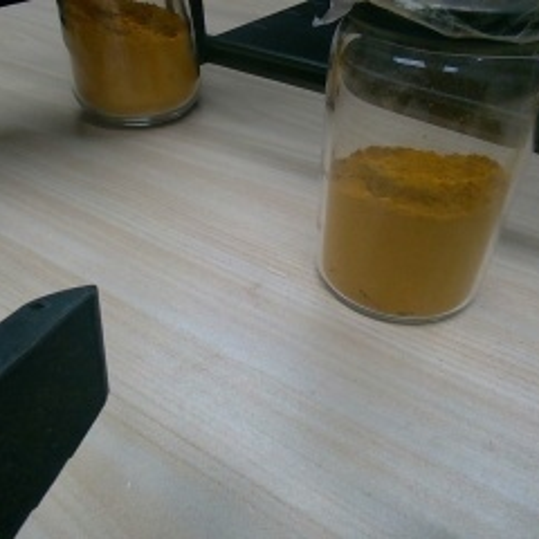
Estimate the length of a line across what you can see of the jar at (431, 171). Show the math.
Actual size ≈ 5.3 cm
Edges: (324, 152), (512, 186)
Size in the image = √((512 − 324)² + (186 − 152)²) = 191 px
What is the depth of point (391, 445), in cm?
12.6
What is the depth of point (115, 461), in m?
0.12
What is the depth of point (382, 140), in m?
0.12
